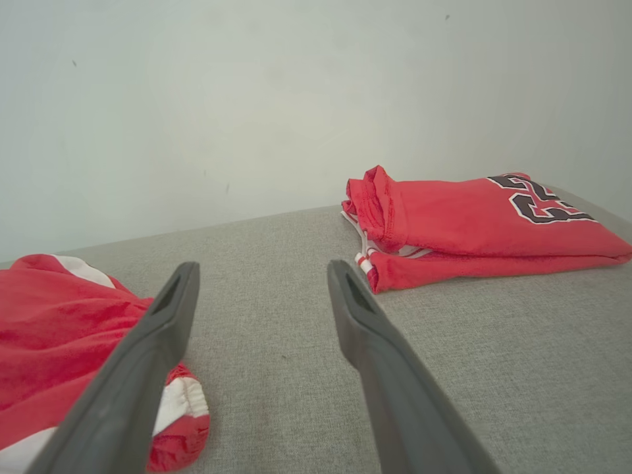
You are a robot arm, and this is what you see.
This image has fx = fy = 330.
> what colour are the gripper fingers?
dark grey
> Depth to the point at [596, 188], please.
About 0.619 m
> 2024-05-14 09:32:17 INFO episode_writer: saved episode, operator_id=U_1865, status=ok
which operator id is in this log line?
The operator id is U_1865.
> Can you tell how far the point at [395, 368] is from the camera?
About 0.071 m
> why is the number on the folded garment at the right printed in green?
It isn't green, the number is black with a white outline.
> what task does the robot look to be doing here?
It looks like it's handling or folding clothes on a flat surface.
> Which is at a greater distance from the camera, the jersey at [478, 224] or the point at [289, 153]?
The point at [289, 153]
